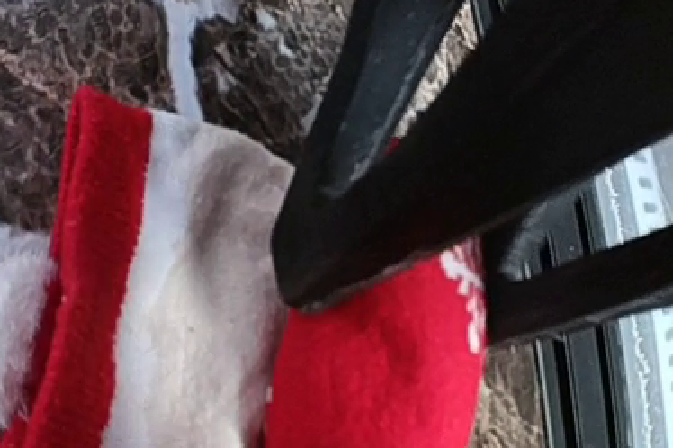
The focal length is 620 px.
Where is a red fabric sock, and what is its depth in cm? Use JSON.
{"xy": [378, 371], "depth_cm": 8.2}
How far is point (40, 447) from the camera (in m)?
0.06
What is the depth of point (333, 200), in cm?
8.5
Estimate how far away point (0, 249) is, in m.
0.08
